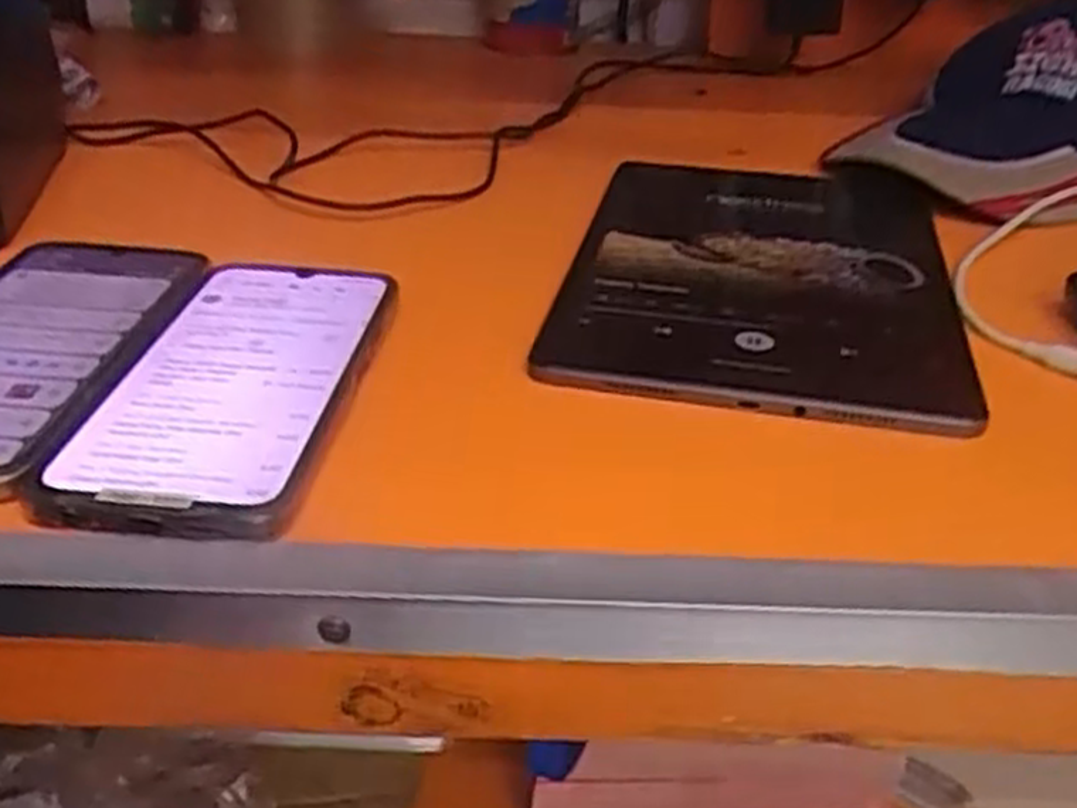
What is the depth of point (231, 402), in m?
0.374
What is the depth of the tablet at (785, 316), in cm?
48.7
